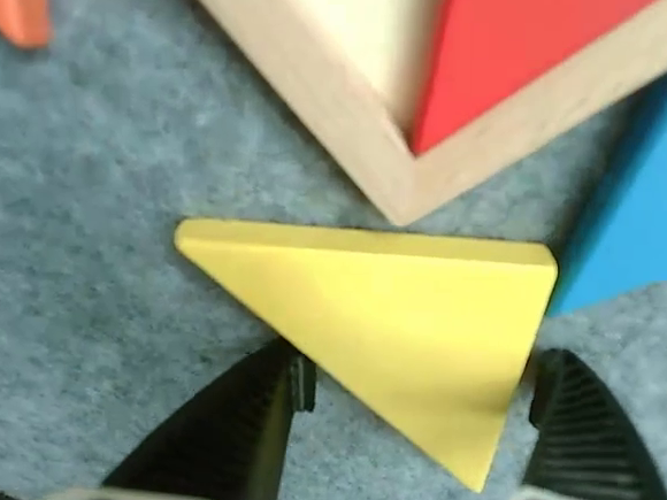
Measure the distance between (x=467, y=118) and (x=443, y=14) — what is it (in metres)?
0.013

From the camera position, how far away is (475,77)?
6.4 cm

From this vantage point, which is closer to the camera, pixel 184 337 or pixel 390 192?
pixel 390 192

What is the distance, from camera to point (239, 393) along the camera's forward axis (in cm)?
9.6

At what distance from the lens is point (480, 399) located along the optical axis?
0.104 meters

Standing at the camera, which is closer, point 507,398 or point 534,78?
point 534,78

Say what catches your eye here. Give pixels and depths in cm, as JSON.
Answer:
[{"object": "yellow triangle", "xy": [399, 314], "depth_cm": 9.3}]

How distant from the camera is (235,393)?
0.316 feet

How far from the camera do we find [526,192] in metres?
0.084

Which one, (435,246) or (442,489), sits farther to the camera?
(442,489)

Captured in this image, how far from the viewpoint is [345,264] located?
0.088 m

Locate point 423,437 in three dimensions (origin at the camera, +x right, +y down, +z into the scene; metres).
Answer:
(0.020, 0.041, 0.115)

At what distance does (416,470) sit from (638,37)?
0.375ft

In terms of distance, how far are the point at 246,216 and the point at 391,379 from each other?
4.3 cm

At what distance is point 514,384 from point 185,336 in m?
0.070

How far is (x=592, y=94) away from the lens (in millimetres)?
64

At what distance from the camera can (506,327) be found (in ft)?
0.302

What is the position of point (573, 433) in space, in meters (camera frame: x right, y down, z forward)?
(0.040, 0.030, 0.085)
